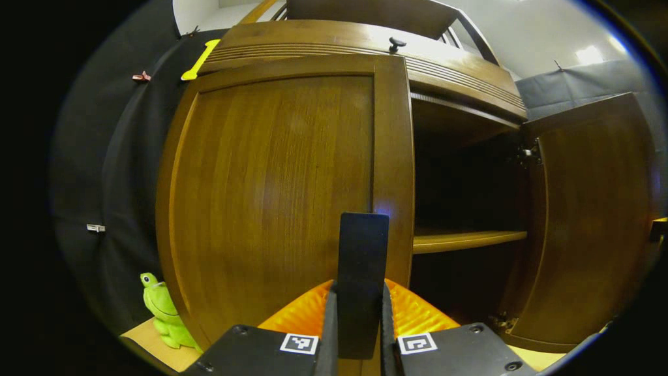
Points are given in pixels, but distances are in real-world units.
[request] how far away is point 206,149 from point 477,296
Spell it out.
[reply] fifty-nine centimetres
[request] Kindly provide the distance between point 270,218 and point 236,177. Spell it out.
[reply] six centimetres
[request] Can you tell how far point 236,177 is from the camera? Spell it out.
[reply] eighteen centimetres
[request] Report the depth value at point 206,149. Spell it out.
[reply] nineteen centimetres
[request] What's the depth to point 431,108? Spell it out.
[reply] twenty-six centimetres
